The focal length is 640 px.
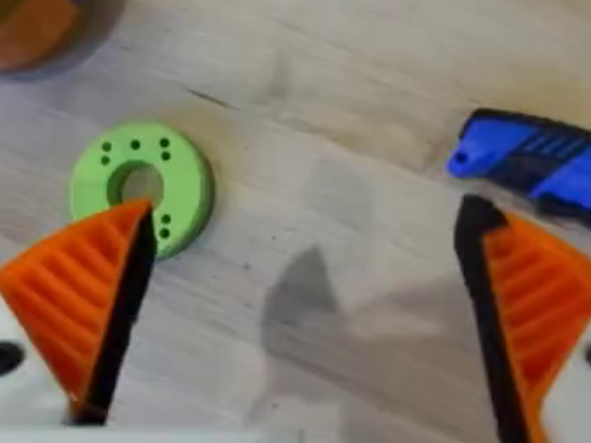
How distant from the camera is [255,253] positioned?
40.2 cm

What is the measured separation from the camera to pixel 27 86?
0.44 m

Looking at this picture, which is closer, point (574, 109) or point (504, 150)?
point (504, 150)

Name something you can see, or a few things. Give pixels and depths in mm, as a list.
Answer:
- disc (140,185): 412 mm

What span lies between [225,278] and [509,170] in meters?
0.18

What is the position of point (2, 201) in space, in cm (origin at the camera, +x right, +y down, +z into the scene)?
(-19.8, -1.4, 42.9)

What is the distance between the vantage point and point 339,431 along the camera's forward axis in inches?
15.07

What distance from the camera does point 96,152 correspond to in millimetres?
404

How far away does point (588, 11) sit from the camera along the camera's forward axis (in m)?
0.39

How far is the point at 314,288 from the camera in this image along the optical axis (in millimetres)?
395

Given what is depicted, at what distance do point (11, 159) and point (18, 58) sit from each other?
0.07 m

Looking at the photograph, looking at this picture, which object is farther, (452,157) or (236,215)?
(236,215)

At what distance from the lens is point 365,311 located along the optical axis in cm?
38.9

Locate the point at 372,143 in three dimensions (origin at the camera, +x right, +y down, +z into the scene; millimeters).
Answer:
(48, -49, 401)

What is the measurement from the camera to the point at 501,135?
0.36 m

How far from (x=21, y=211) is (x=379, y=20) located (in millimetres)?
269

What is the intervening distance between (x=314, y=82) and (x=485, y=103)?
108 millimetres
